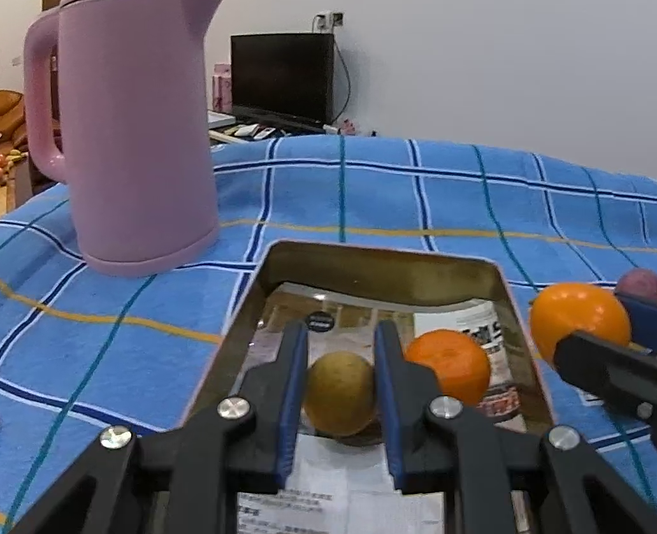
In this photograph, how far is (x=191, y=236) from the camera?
30.9 centimetres

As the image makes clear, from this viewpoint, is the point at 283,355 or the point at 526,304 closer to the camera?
the point at 283,355

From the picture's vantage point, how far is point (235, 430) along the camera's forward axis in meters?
0.07

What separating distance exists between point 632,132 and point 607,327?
138.7 centimetres

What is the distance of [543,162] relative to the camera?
0.41 m

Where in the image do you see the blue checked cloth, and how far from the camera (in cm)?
(65, 310), 24.1 cm

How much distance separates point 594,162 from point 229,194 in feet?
4.36

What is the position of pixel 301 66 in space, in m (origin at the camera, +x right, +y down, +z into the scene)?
(-0.138, -0.956, 1.691)

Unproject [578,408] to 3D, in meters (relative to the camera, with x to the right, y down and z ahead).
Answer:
(0.147, 0.088, 0.186)

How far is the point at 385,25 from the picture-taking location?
146.0 centimetres

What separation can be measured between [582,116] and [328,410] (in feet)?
4.77

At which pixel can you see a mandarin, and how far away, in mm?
[450, 364], 176 mm

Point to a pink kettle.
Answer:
(135,125)

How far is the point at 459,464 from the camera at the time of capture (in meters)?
0.06

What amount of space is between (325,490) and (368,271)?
14.6 cm

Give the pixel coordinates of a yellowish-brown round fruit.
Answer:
[340,393]

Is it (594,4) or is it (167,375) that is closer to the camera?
(167,375)

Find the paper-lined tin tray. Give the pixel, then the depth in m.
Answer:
[390,259], 0.250 m

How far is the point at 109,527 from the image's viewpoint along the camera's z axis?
0.05m

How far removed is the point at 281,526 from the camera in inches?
5.41

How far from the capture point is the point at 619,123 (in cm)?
100.9
